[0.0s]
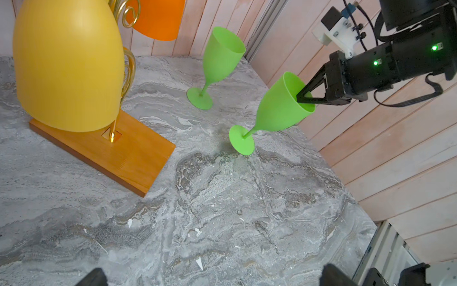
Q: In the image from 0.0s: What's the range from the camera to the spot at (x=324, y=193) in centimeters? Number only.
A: 61.8
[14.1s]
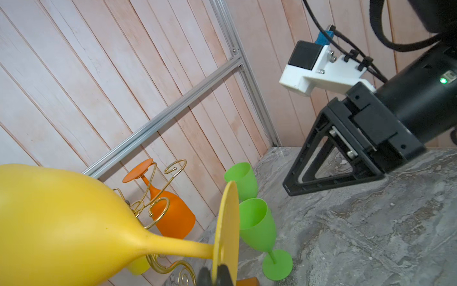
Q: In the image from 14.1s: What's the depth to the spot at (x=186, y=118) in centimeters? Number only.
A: 71.6
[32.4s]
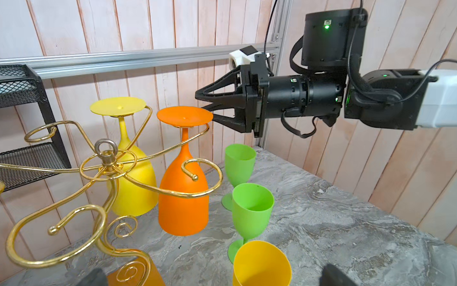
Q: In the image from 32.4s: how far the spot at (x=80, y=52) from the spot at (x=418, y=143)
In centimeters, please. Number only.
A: 85.8
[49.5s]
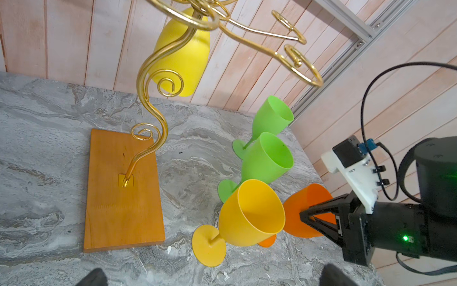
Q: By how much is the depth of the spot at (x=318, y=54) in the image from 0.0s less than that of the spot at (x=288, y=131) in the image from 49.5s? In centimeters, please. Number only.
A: 13.5
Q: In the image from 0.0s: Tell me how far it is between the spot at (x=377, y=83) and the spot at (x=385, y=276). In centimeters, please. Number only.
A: 48.1
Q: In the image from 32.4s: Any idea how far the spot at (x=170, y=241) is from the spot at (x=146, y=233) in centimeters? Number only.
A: 6.4
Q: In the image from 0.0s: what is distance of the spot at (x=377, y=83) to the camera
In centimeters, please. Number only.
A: 33.3
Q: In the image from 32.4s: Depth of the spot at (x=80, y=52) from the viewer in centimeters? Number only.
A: 40.4
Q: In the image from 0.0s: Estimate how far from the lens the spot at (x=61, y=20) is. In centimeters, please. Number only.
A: 13.4
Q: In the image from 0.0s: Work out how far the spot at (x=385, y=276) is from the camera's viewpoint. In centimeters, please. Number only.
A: 55.2
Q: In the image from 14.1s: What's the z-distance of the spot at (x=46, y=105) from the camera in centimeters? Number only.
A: 47.7
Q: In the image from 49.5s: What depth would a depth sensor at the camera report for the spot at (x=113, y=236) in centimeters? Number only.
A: 30.8
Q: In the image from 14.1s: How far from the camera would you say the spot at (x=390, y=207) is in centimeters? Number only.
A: 50.5
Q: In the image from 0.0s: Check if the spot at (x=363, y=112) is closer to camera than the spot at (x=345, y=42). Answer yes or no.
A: no
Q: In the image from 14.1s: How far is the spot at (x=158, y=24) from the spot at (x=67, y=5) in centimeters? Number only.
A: 22.7
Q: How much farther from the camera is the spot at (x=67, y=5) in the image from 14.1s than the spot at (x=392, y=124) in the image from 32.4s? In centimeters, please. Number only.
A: 24.9
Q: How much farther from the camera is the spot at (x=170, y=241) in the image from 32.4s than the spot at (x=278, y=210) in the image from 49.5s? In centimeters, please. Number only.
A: 17.4
